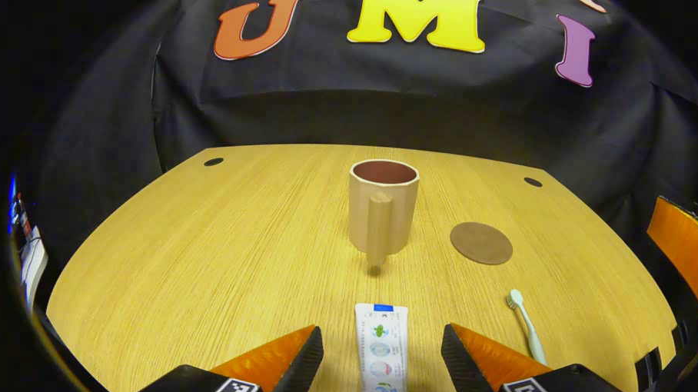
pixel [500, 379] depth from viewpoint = 0.058 m.
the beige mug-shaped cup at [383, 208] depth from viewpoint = 0.207 m.
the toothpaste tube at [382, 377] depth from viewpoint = 0.133 m.
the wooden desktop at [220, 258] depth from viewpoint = 0.259 m.
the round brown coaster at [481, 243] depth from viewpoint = 0.273 m.
